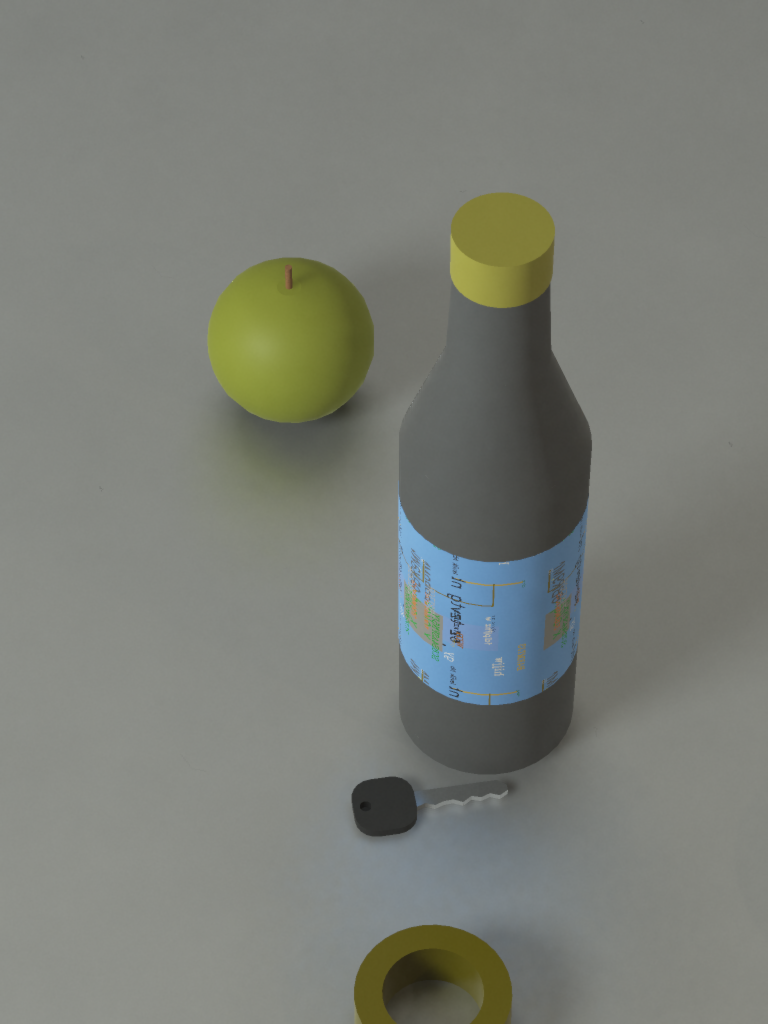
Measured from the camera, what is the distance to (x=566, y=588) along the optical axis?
1016 millimetres

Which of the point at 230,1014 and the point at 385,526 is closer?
the point at 230,1014

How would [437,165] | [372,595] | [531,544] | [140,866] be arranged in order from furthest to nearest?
[437,165]
[372,595]
[140,866]
[531,544]

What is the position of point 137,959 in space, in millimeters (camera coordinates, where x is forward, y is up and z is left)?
(1031, -145, 80)

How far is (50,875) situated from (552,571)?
198mm

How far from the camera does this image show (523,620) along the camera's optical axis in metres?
1.013

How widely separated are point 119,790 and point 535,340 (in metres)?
0.239

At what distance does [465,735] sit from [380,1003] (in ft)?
0.344

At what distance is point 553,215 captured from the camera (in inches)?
48.98

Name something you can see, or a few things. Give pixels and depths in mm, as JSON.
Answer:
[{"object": "bottle", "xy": [492, 508], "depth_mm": 968}]

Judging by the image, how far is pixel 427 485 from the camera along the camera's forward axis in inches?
38.35

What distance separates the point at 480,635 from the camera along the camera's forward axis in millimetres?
1016

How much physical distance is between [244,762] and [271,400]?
141mm

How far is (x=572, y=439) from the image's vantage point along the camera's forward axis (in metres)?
0.972

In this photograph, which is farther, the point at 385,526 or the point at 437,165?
the point at 437,165

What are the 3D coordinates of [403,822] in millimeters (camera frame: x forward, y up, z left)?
(1060, -103, -6)

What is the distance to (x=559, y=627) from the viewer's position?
1.028 metres

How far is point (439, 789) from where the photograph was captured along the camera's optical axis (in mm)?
1069
